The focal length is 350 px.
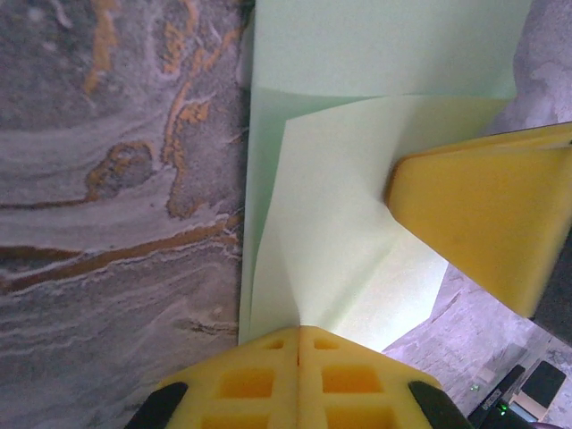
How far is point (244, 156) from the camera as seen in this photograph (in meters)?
0.061

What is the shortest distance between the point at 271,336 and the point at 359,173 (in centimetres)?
4.4

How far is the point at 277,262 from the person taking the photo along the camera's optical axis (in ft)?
0.249

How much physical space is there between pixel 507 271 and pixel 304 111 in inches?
2.01

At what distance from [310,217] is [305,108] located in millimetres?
24

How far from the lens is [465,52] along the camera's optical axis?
0.091 m

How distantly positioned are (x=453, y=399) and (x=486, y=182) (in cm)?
26.0

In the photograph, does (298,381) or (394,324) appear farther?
(394,324)

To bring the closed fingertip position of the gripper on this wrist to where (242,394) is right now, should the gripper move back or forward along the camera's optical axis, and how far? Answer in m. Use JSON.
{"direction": "back", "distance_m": 0.023}

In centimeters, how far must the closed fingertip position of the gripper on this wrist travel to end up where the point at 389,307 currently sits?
4.4

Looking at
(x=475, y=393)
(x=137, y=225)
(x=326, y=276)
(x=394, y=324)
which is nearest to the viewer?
(x=137, y=225)

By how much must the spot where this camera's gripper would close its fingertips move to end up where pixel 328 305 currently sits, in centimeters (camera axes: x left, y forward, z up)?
(-0.9, 0.2, 1.1)

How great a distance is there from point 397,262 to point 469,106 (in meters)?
0.052

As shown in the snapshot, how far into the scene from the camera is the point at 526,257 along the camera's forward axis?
67 mm

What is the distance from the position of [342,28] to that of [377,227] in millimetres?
51

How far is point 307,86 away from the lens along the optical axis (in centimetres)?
6.3

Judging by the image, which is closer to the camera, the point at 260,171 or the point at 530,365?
the point at 260,171

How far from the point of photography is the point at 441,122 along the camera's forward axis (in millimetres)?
96

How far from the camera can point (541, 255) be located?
0.065 meters

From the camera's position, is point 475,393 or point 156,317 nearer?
point 156,317

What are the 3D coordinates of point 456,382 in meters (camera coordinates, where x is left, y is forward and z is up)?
(-0.118, 0.247, -0.119)

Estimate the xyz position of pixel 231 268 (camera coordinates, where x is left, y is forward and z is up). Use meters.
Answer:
(0.012, 0.069, -0.011)

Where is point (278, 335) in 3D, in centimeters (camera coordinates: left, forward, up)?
(0.3, 8.3, -2.9)

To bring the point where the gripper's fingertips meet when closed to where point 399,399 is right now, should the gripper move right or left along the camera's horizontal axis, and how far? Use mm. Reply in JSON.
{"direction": "right", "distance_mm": 17}

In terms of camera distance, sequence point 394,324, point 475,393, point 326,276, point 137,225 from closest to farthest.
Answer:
1. point 137,225
2. point 326,276
3. point 394,324
4. point 475,393

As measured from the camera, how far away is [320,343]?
0.081 m

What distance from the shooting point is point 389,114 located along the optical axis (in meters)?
0.080
